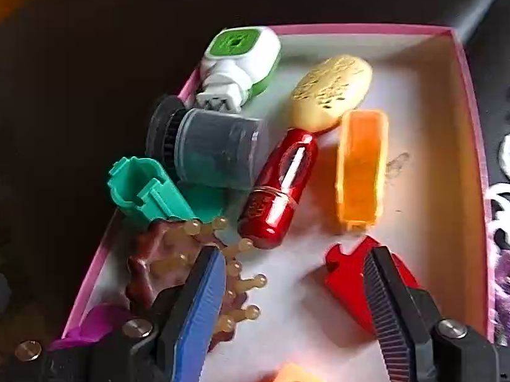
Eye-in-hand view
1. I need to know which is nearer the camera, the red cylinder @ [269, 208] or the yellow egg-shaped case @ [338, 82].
The red cylinder.
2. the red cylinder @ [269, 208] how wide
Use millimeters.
25 mm.
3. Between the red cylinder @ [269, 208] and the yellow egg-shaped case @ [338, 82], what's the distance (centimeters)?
9.8 cm.
